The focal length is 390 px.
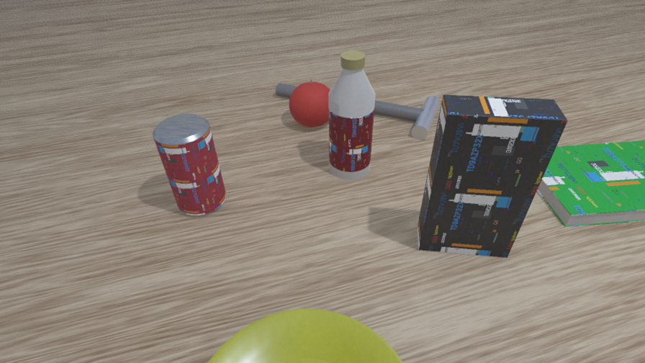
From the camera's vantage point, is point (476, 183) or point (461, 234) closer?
point (476, 183)

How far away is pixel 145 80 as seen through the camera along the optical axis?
0.844m

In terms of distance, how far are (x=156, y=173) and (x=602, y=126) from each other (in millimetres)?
739

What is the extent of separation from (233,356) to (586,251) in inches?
16.36

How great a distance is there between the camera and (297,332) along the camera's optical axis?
37.9 centimetres

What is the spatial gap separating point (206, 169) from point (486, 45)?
2.593 feet

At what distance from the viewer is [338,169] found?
568mm

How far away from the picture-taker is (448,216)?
428 millimetres

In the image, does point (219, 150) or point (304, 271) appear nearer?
point (304, 271)

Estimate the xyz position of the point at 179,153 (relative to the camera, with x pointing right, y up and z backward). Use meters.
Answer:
(-0.165, 0.032, -0.452)

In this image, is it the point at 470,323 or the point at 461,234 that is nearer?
the point at 470,323

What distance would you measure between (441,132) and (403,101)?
39.4cm

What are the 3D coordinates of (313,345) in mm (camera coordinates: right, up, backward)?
(-9, -156, -373)

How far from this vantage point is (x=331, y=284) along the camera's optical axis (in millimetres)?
436

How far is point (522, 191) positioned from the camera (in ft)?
1.292

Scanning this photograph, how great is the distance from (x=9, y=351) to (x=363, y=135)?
17.77 inches

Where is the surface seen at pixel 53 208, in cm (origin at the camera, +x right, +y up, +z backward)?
(-37.0, -3.7, -53.9)

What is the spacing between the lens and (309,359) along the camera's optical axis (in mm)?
367

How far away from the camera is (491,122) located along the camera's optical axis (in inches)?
13.78

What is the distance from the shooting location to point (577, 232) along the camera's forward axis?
1.596 feet

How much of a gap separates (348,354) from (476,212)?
0.198 meters
